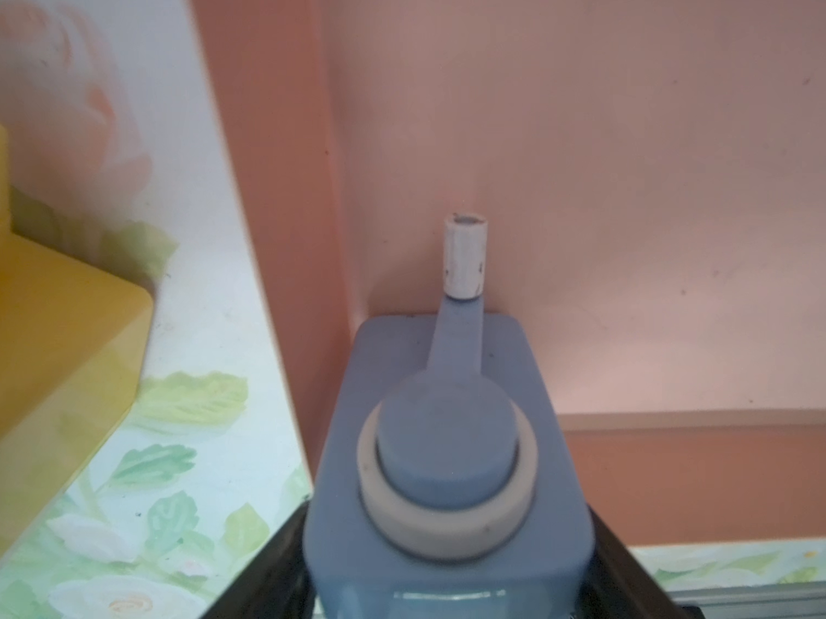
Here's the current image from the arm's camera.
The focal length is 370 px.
Question: From the fingertips, how far forward (along the gripper axis) is the yellow sharpener? [mm]
Answer: The yellow sharpener is 16 mm ahead.

Question: Compute the x-y correction (end-effector frame, no approach) needed to point the gripper at the yellow sharpener. [mm]
Answer: Needs 101 mm left and 43 mm up to point at the yellow sharpener.

